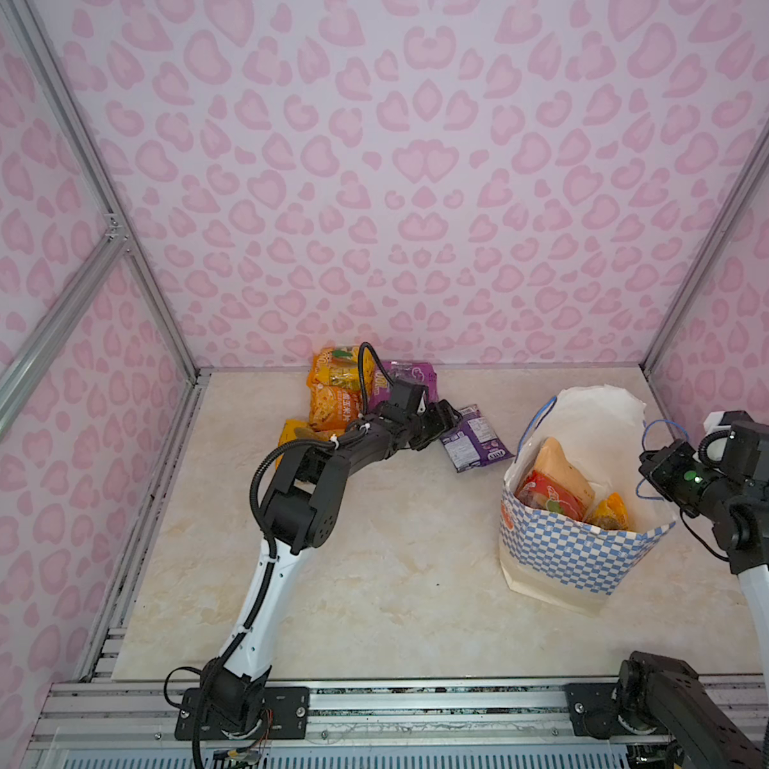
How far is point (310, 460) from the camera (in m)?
0.680
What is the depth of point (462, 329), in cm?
118.0
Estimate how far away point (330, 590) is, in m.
0.877
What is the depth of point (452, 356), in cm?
124.5
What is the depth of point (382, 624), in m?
0.839
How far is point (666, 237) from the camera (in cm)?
99.9
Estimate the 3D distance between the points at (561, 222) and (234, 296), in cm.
72.7
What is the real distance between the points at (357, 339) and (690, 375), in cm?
79.5
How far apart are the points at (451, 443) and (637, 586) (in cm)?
44.3
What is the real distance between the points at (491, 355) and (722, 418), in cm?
64.3
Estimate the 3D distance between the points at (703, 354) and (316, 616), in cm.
99.3
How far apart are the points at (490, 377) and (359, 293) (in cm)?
39.0
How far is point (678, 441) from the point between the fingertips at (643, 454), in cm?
10.9
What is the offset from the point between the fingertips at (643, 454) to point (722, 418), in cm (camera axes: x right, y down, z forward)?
6.4, -5.7, -8.4
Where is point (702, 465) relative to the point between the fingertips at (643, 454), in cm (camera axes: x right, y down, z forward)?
1.1, 0.2, -12.3
